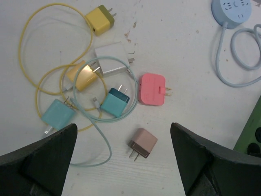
How far ahead along the tool axis is the mauve plug at (142, 143) from the TCP? Use inches. Use a full sentence.
The forward distance from the fingertips along the gripper's axis to the mauve plug at (142, 143) is 2.3 inches.
Operator check: the mauve plug at (142, 143) left or right of TCP? Use a full sentence.
Relative to my fingers, the mauve plug at (142, 143) is on my right.
